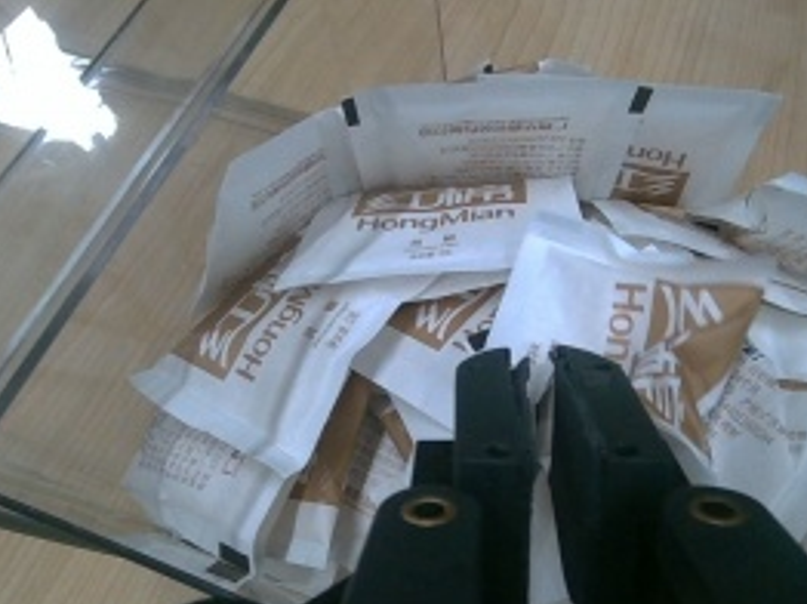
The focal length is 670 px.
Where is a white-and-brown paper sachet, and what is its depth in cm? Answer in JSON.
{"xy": [654, 309], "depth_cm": 11.3}
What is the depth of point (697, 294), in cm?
11.3
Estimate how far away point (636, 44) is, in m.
0.25
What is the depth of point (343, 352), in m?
0.14
